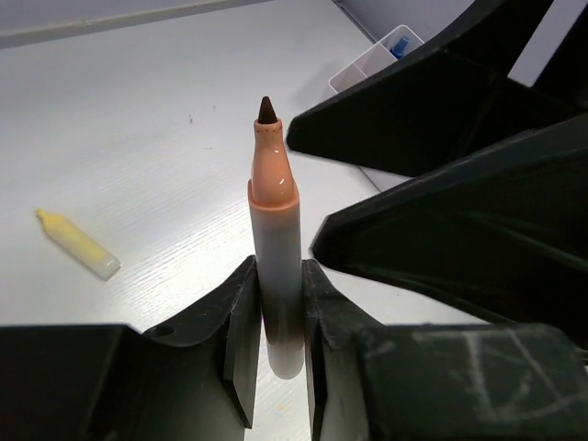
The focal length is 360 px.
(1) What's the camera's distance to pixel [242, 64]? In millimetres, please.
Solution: 584 mm
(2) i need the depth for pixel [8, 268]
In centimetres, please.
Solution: 34.6 cm
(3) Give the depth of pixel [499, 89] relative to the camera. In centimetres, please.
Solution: 14.1 cm
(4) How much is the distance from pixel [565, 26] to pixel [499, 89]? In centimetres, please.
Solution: 60.4 cm
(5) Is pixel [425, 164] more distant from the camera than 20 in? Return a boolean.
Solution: false
